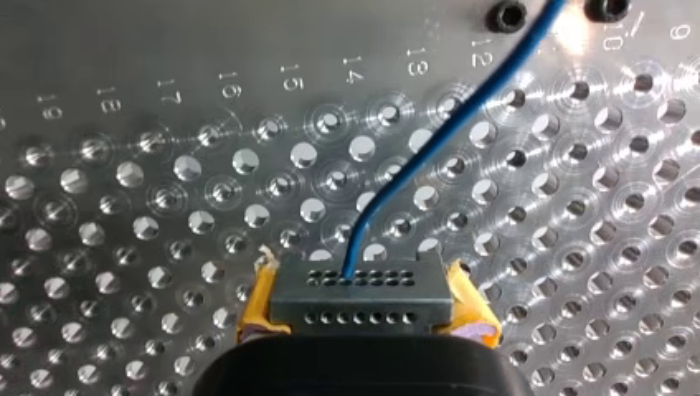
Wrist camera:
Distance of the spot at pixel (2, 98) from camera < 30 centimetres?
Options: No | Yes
Yes
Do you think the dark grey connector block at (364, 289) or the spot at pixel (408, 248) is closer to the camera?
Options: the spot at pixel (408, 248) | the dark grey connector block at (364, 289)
the dark grey connector block at (364, 289)
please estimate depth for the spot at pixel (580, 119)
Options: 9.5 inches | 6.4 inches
6.4 inches
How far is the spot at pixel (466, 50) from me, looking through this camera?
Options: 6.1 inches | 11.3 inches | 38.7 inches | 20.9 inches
6.1 inches
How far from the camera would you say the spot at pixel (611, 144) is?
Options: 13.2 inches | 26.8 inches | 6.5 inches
6.5 inches
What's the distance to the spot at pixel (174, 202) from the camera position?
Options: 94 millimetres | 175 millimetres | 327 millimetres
175 millimetres
